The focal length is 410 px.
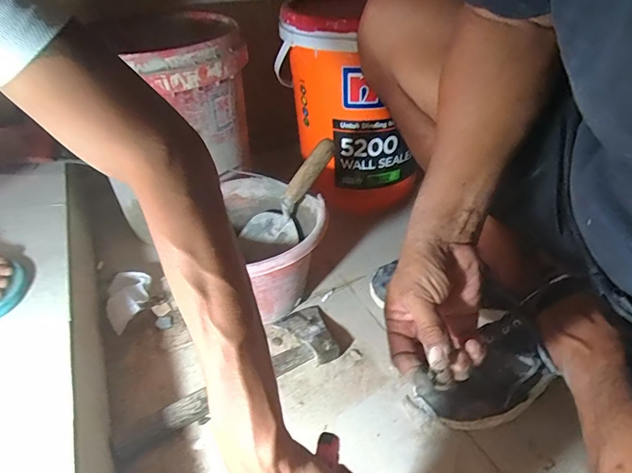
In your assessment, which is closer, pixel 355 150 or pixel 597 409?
pixel 597 409

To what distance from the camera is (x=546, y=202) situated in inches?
17.45

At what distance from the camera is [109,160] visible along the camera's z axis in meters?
0.305

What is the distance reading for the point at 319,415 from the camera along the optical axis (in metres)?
0.534

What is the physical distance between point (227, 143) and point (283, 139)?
0.403m

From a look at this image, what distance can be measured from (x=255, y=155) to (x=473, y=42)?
0.753 m

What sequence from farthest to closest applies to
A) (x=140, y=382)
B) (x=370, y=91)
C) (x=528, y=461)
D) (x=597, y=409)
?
(x=370, y=91), (x=140, y=382), (x=528, y=461), (x=597, y=409)

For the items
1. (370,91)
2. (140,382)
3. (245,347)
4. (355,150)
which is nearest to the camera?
(245,347)

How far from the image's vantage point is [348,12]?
829 mm

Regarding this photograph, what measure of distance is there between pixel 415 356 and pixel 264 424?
16.0 centimetres

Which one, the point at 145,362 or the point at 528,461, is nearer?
the point at 528,461

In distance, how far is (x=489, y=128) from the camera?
0.378m

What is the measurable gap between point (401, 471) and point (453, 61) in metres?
0.455

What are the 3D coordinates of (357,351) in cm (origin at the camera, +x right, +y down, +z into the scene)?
(6.2, 17.2, 60.9)

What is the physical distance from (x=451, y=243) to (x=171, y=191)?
253mm

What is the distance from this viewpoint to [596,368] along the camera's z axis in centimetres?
38.5

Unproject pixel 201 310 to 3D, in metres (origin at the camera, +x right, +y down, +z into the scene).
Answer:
(-0.084, 0.054, 0.296)

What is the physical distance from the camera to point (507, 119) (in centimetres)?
37.8

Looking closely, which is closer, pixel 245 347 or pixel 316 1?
pixel 245 347

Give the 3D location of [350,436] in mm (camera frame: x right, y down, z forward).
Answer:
(44, 253, 512)

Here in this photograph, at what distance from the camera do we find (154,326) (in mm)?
655

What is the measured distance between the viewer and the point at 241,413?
286 mm

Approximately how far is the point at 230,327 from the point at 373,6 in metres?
0.422
